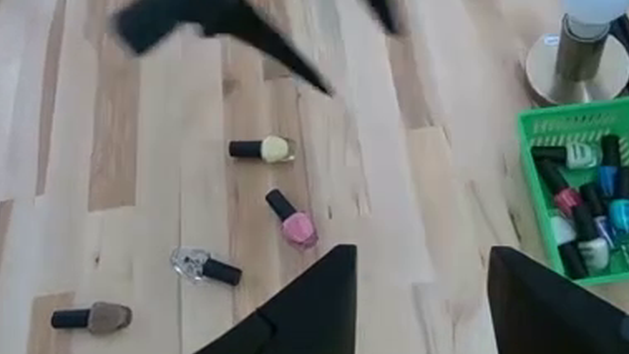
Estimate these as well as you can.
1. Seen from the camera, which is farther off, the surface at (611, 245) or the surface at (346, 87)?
The surface at (346, 87).
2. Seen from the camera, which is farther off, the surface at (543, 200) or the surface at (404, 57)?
The surface at (404, 57).
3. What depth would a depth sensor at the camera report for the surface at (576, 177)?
18.5in.
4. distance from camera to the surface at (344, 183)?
20.1in.
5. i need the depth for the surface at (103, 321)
18.6in.
